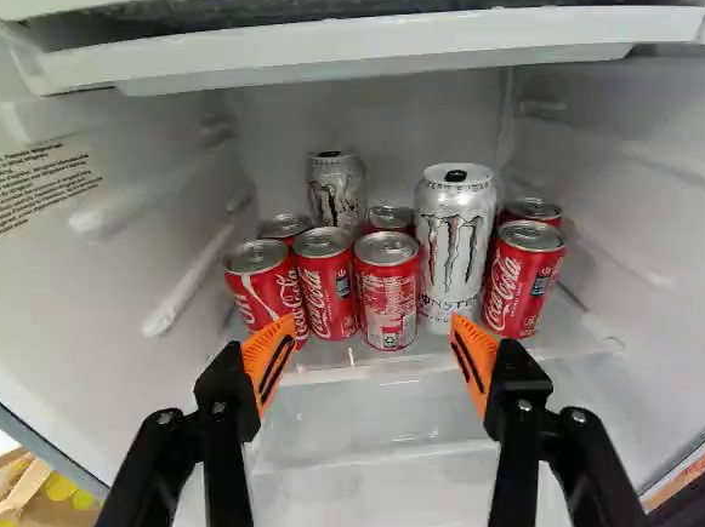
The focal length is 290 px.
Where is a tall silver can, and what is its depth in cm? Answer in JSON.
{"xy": [452, 246], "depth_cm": 23.2}
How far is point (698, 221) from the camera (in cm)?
19.3
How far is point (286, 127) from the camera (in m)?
0.41
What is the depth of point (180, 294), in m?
0.24
